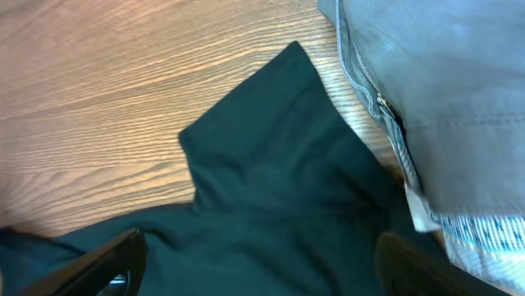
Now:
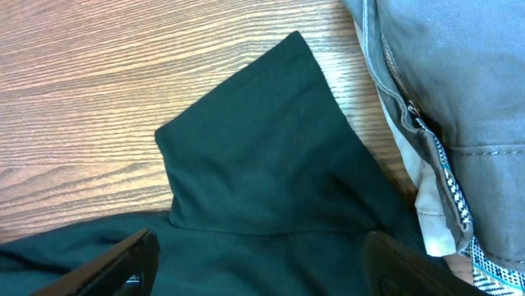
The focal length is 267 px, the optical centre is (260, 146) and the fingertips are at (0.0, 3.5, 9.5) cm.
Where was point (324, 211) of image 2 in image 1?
[326, 197]
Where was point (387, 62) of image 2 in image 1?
[359, 63]
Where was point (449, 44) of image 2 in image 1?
[396, 47]
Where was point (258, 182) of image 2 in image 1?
[267, 174]
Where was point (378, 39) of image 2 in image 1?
[351, 45]
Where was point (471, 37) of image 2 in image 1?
[412, 41]
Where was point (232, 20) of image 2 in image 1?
[240, 35]
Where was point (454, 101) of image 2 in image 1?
[399, 89]
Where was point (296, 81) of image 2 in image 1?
[296, 84]
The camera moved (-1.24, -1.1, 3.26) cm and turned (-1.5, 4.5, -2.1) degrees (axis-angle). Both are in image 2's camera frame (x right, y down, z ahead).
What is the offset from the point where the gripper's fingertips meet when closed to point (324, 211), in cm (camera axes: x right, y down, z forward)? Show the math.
Match in image 1: (326, 197)
Lens distortion: small
Without the rotation = (326, 197) rotated by (1.5, -4.5, 2.1) degrees = (302, 191)
Parallax in x = 302 − 324 = -22 px
Pixels from centre = 302 − 260 = 42 px
Depth = (focal length × move right − pixels from centre × move ahead) / parallax = (267 × (-1.24) − 42 × 3.26) / (-22) = (-331.08 − 136.92) / (-22) = -468 / (-22) = 21.3 cm
Right of the camera = (x − centre x) × depth / focal length = (324 − 260) × 21.3 / 267 = 5.1 cm
Down from the camera = (y − centre y) × depth / focal length = (211 − 146) × 21.3 / 267 = 5.2 cm
Offset = (right, down, depth) − fingertips = (5.1, 5.2, 21.3) − (0.0, 3.5, 9.5) = (5.1, 1.7, 11.8) cm
Between the fingers? no
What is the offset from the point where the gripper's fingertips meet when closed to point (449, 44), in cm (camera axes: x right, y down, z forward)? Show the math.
Match in image 1: (396, 47)
Lens distortion: small
Without the rotation = (396, 47) rotated by (1.5, -4.5, 2.1) degrees = (375, 47)
Parallax in x = 375 − 449 = -74 px
Pixels from centre = 375 − 260 = 115 px
Depth = (focal length × move right − pixels from centre × move ahead) / parallax = (267 × (-1.24) − 115 × 3.26) / (-74) = (-331.08 − 374.9) / (-74) = -705.98 / (-74) = 9.5 cm
Right of the camera ≈ 6.9 cm
Down from the camera ≈ -3.7 cm
Offset = (right, down, depth) − fingertips = (6.9, -3.7, 9.5) − (0.0, 3.5, 9.5) = (6.9, -7.2, 0.0) cm
Between the fingers? no
